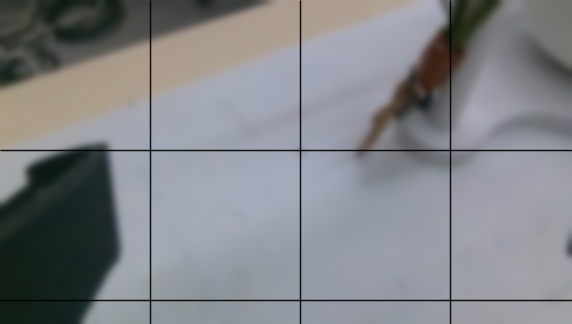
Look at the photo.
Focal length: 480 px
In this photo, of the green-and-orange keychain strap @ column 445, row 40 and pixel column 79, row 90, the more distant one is pixel column 79, row 90.
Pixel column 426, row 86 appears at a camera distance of 274 millimetres.
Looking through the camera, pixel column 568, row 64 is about 320 millimetres away.
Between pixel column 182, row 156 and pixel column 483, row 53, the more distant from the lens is pixel column 182, row 156.
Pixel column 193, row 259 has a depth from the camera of 263 millimetres.
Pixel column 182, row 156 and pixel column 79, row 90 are 116 millimetres apart.
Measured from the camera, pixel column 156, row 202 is 283 millimetres away.
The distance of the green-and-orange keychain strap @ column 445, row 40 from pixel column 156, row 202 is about 187 millimetres.
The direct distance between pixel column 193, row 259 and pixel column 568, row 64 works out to 279 millimetres.
